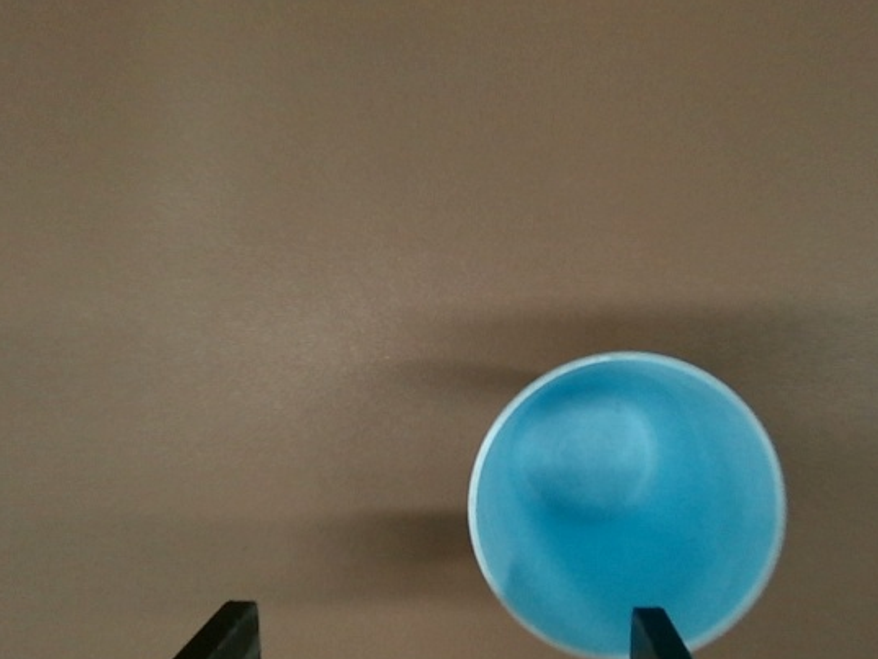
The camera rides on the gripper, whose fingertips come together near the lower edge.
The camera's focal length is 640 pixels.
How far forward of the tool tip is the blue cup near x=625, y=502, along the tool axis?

71 millimetres forward.

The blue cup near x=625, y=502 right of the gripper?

Yes

